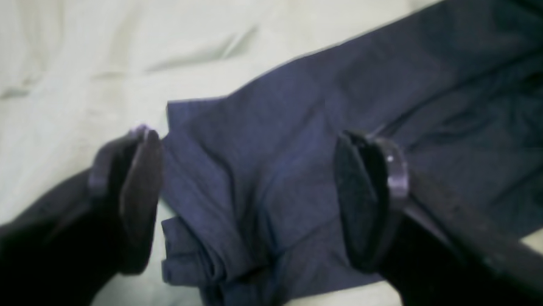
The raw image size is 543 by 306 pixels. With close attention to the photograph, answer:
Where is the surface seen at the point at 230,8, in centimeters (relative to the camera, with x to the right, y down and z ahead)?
(-3.3, -11.2, 26.5)

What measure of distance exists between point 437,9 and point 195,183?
255 mm

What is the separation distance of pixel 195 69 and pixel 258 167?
8.7 centimetres

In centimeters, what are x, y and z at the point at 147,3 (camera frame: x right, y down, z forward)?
(-9.4, -11.2, 25.2)

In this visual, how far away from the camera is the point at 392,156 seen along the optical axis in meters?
0.075

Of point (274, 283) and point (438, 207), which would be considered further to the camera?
point (274, 283)

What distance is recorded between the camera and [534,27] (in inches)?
12.54

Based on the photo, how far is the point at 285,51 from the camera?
0.265 m

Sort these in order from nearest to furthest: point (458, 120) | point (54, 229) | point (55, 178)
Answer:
point (54, 229), point (55, 178), point (458, 120)

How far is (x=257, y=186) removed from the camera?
23.0cm

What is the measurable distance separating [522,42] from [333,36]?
17.5 centimetres

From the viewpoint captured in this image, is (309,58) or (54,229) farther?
(309,58)

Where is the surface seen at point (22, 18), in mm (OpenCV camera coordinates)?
(-175, -94, 228)

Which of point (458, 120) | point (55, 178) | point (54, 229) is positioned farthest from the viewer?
point (458, 120)

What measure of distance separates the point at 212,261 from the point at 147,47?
160mm

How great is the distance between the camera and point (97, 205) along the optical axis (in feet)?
0.224

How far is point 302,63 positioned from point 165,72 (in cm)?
10.3

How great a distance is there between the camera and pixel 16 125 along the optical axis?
0.676 feet

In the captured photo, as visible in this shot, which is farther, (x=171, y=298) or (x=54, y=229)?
(x=171, y=298)

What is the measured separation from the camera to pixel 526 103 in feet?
0.975

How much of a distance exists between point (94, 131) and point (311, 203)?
0.513ft

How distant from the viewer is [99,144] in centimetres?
21.5

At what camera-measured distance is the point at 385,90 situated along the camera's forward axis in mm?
269
